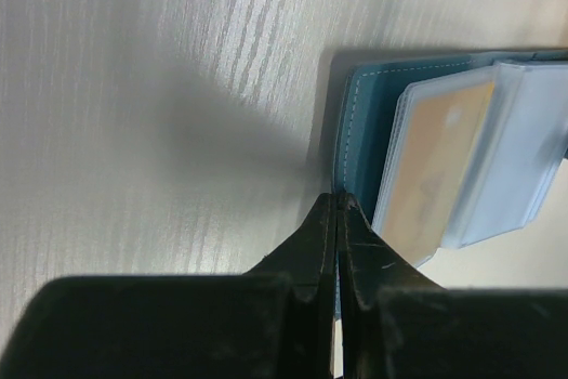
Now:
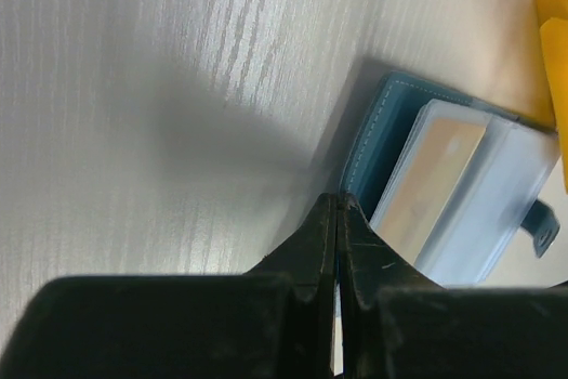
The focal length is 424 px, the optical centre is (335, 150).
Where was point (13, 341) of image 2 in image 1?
on the gripper
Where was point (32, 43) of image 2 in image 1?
[59, 35]
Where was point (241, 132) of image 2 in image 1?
[257, 130]
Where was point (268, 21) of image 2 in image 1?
[288, 19]
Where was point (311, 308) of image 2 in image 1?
on the gripper
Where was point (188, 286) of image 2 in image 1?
on the gripper
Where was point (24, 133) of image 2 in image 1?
[46, 124]
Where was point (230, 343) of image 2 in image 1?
on the gripper
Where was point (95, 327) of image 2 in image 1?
on the gripper
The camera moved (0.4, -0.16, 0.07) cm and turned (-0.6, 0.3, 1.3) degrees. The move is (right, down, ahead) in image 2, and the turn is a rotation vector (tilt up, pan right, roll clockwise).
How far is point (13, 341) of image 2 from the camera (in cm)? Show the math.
Match in image 1: it moves with the camera, so can't triangulate
Estimated depth ~ 3.2 cm
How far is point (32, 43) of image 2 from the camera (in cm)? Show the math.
Match in image 1: (59, 35)
Lens distortion: small
With the camera's turn undone = (59, 35) rotated by (0.6, -0.3, -1.3) degrees = (52, 36)
Disparity in x = 52 - 32 = 20 px
Pixels from centre = 52 - 335 = -283 px
Depth = (focal length * move right - pixels from centre * move ahead) / disparity = (424 * 0.4 - (-283) * 0.07) / 20 = (169.6 - (-19.81)) / 20 = 189.41 / 20 = 9.5 cm
